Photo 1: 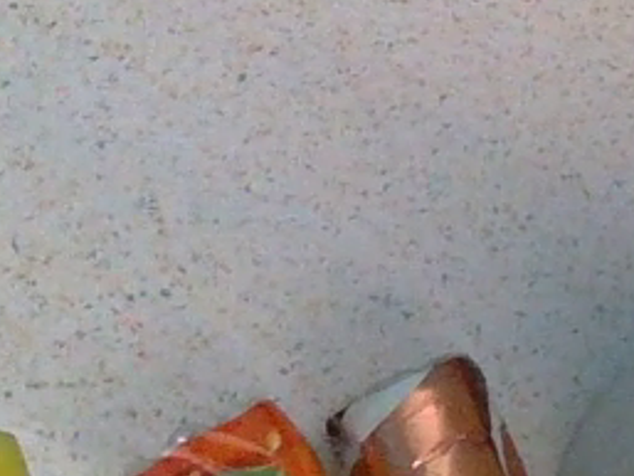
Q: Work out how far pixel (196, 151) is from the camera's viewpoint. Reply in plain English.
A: Looks like 0.411 meters.
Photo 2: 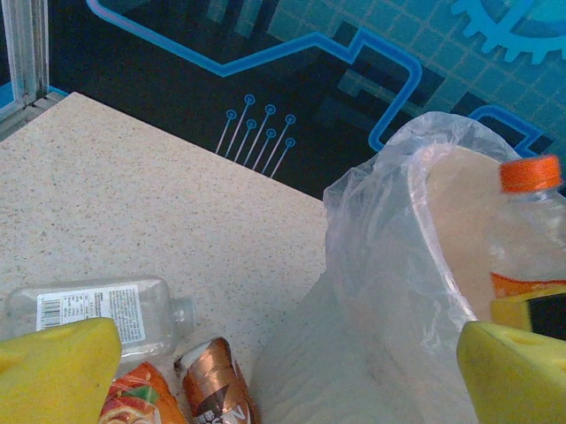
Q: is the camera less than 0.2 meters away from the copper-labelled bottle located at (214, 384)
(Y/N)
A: N
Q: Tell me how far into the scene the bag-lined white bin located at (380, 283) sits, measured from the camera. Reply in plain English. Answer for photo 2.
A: It's 0.184 meters away.
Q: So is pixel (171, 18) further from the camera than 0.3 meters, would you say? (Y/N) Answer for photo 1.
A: Y
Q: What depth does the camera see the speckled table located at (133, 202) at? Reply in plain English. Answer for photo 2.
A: Around 0.478 meters.
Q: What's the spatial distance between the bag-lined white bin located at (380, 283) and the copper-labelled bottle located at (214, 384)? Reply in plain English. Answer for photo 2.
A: That's roughly 0.209 meters.
